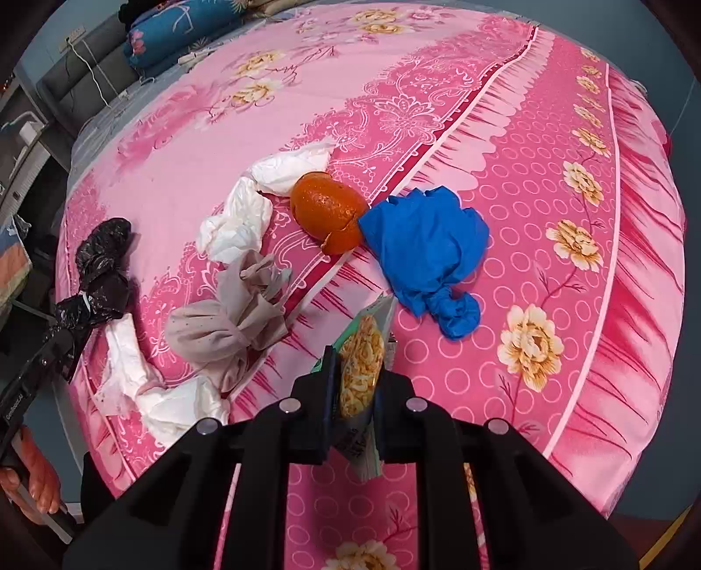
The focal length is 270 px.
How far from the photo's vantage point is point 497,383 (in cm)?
13.0

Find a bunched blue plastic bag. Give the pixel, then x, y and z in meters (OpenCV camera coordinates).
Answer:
(427, 250), at (0.040, -0.018, 0.138)

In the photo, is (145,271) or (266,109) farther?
(266,109)

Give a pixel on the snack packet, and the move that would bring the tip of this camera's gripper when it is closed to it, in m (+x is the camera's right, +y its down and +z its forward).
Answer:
(361, 372), offset (0.002, -0.003, -0.031)

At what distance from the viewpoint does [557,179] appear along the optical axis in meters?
0.173

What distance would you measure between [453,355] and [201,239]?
0.639 ft

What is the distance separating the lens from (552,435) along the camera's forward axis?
10.8 cm

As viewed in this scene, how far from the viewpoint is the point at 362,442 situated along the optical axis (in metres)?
0.094

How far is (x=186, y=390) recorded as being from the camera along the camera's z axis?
5.02 inches

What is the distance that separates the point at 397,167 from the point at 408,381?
0.560 ft

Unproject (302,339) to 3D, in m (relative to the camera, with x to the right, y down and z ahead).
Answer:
(-0.030, 0.033, 0.158)

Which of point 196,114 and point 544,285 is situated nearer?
point 544,285

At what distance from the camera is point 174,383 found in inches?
6.12

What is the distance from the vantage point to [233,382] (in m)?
0.144

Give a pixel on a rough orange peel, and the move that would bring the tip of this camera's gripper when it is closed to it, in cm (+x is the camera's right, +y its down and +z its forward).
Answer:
(328, 210), offset (-1.6, -8.3, 3.4)

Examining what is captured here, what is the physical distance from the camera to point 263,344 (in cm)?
15.6

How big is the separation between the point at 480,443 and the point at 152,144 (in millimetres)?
552

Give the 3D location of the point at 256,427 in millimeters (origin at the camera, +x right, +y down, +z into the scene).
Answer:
(-27, 41, 66)

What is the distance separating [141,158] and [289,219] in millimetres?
370

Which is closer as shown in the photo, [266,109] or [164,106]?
[266,109]
